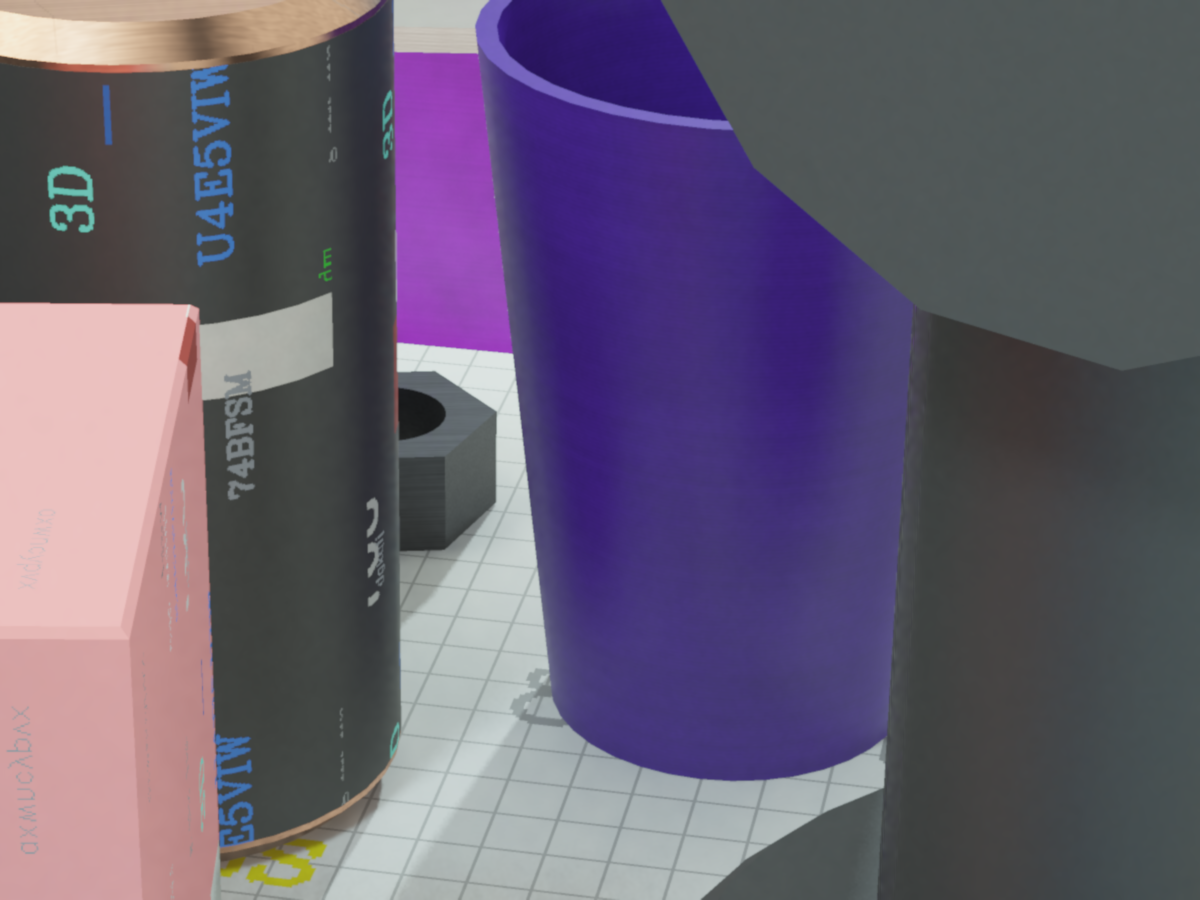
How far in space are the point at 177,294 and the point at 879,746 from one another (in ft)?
0.442

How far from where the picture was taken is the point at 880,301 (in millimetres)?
467

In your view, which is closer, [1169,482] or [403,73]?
[1169,482]

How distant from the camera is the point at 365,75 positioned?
44.8cm

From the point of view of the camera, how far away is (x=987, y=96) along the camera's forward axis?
30.6cm

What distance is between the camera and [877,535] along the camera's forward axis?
49.0cm

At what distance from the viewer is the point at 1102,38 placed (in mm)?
297

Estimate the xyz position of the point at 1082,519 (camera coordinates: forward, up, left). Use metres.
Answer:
(0.336, -0.007, -0.046)

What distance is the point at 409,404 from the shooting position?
1.909 feet

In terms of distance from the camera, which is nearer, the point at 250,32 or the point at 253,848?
the point at 250,32

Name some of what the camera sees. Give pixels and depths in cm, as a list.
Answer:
- cup (690, 409): 47.2 cm

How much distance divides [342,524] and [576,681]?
5.6 cm

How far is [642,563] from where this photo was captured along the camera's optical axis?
1.603 feet

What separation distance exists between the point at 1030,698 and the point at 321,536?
0.474 feet

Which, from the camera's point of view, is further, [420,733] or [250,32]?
[420,733]

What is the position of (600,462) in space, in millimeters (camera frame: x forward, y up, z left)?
(484, -2, 0)

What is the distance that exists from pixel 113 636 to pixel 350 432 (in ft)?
0.552

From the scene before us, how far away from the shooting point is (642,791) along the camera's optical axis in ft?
1.648
